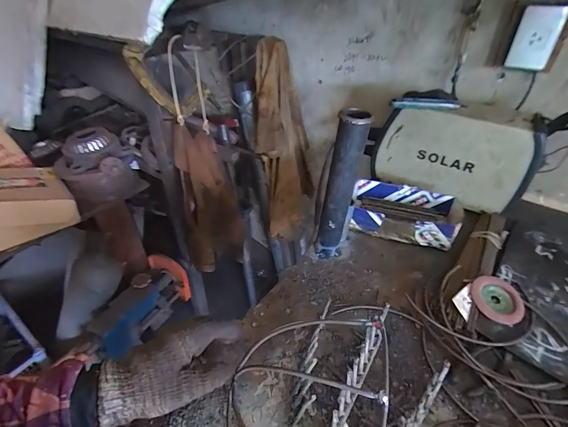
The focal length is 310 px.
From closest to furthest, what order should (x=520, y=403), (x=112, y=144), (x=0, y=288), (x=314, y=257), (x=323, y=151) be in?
(x=520, y=403)
(x=314, y=257)
(x=112, y=144)
(x=323, y=151)
(x=0, y=288)

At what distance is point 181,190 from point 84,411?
2.524 ft

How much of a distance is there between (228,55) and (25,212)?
0.71 meters

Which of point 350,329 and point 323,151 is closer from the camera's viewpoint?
point 350,329

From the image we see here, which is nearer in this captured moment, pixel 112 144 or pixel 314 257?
pixel 314 257

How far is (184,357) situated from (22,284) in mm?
1413

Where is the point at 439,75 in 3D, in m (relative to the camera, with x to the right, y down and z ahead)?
(0.411, -0.366, 0.834)

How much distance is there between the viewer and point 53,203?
0.83 metres

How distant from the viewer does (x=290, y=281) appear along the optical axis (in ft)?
1.97

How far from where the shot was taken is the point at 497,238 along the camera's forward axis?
661mm

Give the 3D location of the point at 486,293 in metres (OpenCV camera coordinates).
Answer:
(0.354, 0.140, 0.550)

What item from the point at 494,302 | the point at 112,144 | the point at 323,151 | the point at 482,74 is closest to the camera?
the point at 494,302

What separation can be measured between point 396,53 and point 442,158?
0.36 m

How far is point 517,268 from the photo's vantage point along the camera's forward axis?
618 mm

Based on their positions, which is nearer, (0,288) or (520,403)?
(520,403)

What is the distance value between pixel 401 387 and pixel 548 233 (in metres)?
0.54

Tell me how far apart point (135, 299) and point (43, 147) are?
60.6 cm

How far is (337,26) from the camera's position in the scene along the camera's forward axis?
943 mm

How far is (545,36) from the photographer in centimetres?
66.8

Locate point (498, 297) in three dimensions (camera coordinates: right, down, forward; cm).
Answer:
(37.5, 14.6, 54.7)

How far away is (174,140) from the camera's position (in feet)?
3.00

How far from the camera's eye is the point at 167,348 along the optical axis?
0.35 metres

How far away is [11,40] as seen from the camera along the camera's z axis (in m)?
0.96
